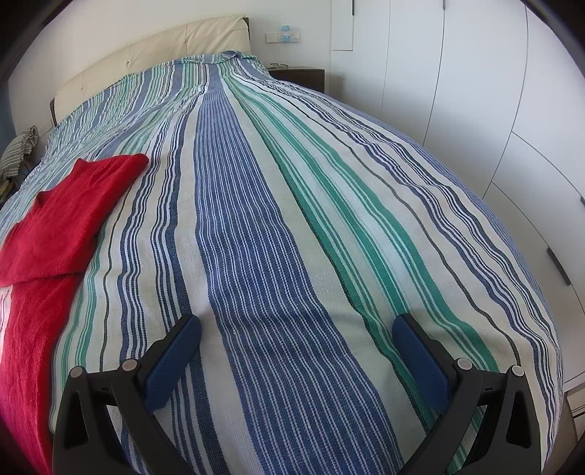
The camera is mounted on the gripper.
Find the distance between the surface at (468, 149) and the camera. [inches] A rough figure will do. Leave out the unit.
23
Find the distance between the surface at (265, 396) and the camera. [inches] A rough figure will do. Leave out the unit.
3
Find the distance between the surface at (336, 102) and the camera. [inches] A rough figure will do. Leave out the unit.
11
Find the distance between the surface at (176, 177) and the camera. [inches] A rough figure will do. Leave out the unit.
7
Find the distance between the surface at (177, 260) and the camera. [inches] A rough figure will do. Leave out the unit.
4
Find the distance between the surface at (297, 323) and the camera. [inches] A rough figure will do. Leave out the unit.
3
